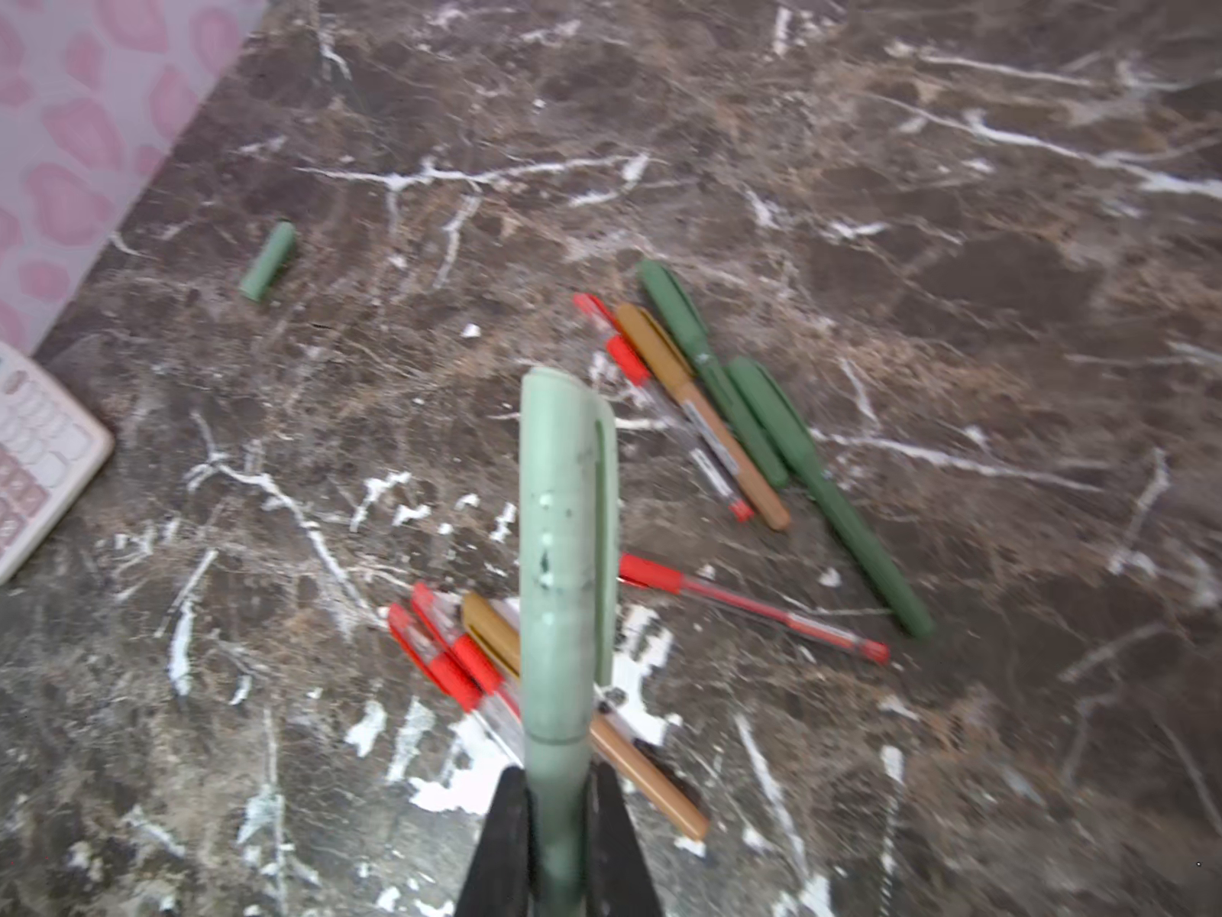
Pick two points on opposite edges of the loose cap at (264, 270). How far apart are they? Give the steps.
Physical span ≈ 6.0 cm
Edges: (248, 297), (293, 223)
Span in the image = √((293 − 248)² + (297 − 223)²) = 87 px
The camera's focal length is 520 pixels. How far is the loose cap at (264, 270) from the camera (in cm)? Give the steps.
Distance = focal length × physical span ÷ span in the image = 520 × 6.0 ÷ 87 = 35.9 cm
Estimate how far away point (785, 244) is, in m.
0.286
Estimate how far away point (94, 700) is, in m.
0.303
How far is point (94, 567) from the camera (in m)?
0.333
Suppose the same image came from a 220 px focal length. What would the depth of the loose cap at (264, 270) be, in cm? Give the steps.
Distance = focal length × physical span ÷ span in the image = 220 × 6.0 ÷ 87 = 15.2 cm
